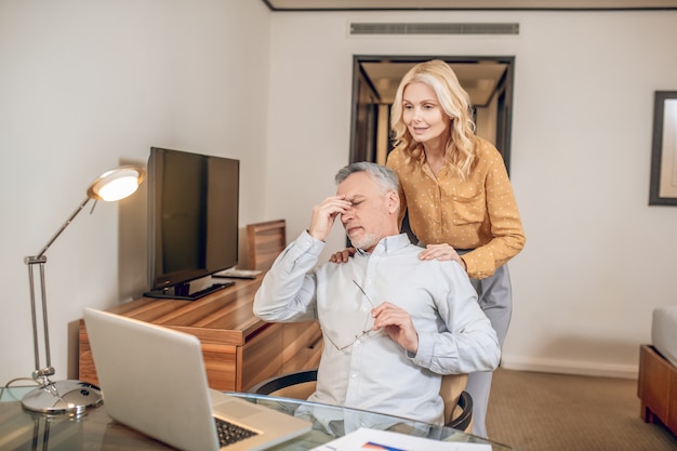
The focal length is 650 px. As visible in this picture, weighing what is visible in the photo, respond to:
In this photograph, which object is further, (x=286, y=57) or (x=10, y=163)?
(x=286, y=57)

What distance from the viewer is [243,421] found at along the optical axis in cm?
125

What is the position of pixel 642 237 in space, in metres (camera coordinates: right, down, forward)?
(2.08, 0.08, 4.43)

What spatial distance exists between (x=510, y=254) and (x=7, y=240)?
1.55 metres

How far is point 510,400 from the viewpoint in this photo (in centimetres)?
381

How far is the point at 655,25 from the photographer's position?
437 centimetres

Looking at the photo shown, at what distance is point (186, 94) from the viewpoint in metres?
3.13

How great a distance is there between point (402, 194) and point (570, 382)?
8.42ft

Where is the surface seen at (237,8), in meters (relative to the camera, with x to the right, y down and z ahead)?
(-0.60, -1.30, 3.88)

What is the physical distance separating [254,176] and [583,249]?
7.61 feet

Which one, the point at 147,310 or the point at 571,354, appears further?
the point at 571,354

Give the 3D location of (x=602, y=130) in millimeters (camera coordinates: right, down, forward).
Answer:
(1809, -651, 4445)

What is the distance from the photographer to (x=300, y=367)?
121 inches

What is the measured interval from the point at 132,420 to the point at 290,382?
64cm

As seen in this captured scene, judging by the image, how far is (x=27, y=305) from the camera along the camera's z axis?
1.96 metres

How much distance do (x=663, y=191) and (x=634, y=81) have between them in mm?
772

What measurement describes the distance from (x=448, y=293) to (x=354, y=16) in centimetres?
334

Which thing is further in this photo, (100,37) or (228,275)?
(228,275)

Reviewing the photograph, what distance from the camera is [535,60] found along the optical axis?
14.7 feet

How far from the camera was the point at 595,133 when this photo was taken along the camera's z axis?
14.6ft

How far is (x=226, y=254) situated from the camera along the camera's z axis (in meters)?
3.24

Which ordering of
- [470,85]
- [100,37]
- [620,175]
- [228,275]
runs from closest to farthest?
[100,37], [228,275], [620,175], [470,85]

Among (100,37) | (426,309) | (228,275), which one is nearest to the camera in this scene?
(426,309)
